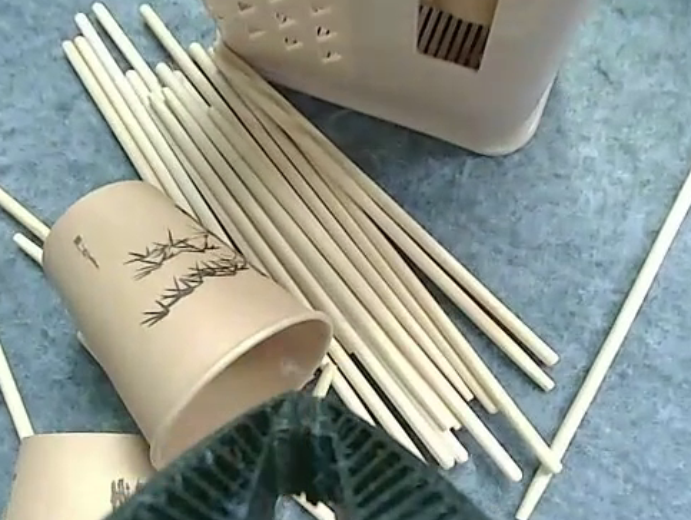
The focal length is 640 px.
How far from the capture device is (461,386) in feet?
0.819

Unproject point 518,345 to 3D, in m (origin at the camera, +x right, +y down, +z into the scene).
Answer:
(0.068, 0.034, 0.254)

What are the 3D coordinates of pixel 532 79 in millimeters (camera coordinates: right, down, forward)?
(62, -60, 218)

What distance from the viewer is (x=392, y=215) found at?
263 millimetres

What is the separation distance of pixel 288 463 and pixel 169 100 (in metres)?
0.206

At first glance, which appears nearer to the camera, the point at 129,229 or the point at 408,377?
the point at 129,229

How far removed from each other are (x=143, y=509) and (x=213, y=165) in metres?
0.199

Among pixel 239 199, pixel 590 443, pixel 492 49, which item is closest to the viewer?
pixel 492 49

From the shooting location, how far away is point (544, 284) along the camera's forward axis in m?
0.260

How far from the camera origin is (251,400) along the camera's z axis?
0.249m

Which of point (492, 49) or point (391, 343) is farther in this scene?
point (391, 343)

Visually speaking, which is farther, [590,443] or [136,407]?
[590,443]

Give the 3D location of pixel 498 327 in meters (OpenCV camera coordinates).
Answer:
(0.061, 0.027, 0.255)

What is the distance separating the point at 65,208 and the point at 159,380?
0.419 feet

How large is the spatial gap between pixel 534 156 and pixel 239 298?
0.468 ft

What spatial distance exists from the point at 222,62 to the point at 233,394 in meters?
0.142

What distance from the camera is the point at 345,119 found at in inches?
11.06

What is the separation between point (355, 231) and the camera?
0.264 m

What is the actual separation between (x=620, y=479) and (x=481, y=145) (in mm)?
141

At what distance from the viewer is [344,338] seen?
0.254 m

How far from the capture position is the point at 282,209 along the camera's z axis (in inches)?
10.47

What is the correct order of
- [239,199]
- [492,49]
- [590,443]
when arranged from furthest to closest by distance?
1. [239,199]
2. [590,443]
3. [492,49]

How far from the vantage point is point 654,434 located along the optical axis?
0.244 meters
